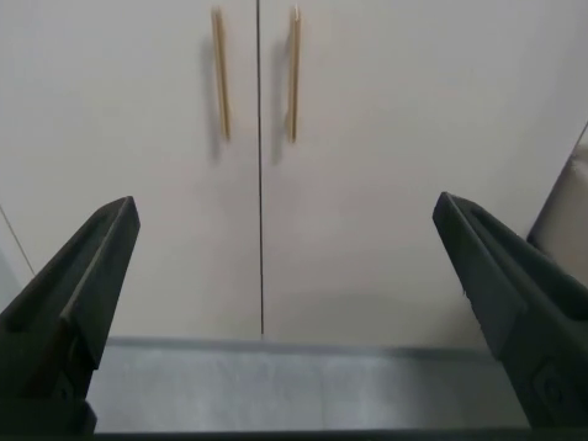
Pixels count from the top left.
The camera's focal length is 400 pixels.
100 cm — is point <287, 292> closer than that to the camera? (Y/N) Y
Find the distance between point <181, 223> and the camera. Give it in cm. 59.4 cm
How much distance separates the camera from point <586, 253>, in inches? 21.0 in
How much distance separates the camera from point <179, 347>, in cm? 85.9 cm
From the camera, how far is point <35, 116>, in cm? 48.1 cm
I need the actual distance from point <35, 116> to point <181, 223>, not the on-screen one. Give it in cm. 23.9 cm
